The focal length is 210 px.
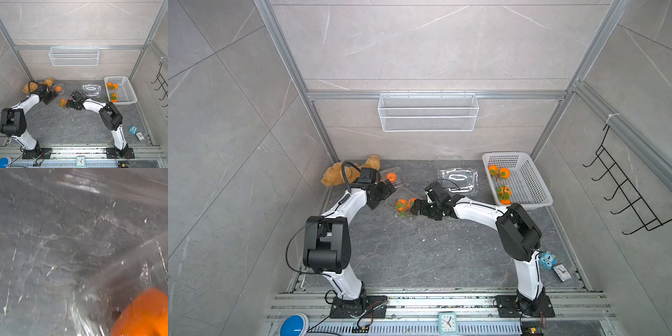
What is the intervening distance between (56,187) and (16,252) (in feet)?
0.193

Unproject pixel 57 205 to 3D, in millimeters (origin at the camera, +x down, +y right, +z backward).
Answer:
(-36, -20, -189)

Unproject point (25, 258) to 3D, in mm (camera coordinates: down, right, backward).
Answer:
(5, -44, -186)

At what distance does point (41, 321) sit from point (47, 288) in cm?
2.7

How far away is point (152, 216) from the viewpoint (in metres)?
0.219

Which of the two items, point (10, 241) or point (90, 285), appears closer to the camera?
point (10, 241)

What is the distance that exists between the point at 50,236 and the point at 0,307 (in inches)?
2.51

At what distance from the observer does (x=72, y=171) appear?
0.189m

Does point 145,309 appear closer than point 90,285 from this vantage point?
Yes

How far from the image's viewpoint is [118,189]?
204 millimetres

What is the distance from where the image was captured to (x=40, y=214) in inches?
7.31

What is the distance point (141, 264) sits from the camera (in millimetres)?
221

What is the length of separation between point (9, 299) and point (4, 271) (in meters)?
0.022

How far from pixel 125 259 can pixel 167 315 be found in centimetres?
6.6

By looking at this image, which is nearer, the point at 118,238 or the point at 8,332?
the point at 8,332

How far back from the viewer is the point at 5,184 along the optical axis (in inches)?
6.94

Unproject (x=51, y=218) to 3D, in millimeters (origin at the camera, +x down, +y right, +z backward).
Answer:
(-26, -25, -189)

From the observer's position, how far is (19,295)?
18.8cm

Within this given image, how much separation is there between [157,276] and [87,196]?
0.365 feet

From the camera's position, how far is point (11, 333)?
0.189 m

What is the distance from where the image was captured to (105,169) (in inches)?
7.79
